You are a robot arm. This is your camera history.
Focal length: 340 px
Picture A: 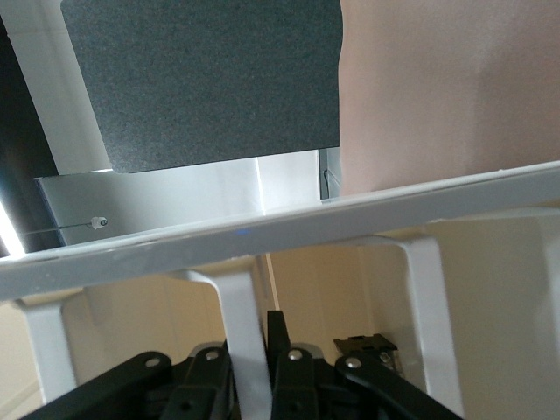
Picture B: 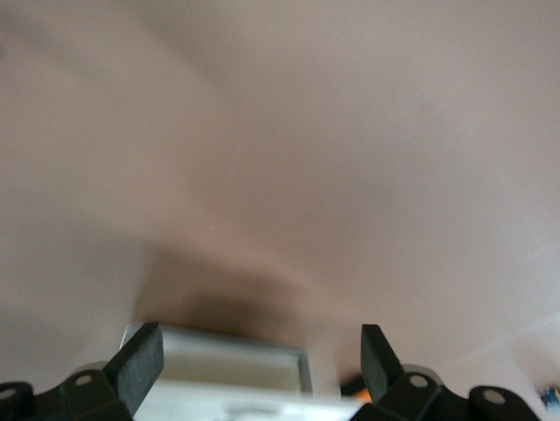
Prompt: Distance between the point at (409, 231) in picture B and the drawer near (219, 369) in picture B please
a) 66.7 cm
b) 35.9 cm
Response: b) 35.9 cm

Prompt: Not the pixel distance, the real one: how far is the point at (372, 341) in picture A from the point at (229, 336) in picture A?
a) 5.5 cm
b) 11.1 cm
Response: b) 11.1 cm

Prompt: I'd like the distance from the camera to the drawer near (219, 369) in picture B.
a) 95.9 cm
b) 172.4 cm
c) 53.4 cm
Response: c) 53.4 cm

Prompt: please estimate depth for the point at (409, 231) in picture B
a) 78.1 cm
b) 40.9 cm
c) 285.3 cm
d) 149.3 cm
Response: b) 40.9 cm

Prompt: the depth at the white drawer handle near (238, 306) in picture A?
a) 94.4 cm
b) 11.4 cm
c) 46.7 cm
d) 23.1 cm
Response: b) 11.4 cm

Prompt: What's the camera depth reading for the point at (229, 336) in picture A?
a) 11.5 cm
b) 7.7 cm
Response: a) 11.5 cm

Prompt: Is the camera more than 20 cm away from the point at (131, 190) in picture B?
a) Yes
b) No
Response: a) Yes

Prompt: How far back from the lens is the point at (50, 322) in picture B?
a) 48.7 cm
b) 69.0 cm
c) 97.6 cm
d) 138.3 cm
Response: a) 48.7 cm

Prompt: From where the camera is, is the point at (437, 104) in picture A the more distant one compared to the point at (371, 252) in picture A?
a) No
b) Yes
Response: b) Yes

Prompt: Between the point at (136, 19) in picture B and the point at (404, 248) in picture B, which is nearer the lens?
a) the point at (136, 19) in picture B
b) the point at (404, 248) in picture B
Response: a) the point at (136, 19) in picture B

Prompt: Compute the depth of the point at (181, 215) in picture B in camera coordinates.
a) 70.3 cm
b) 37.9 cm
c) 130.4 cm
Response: b) 37.9 cm

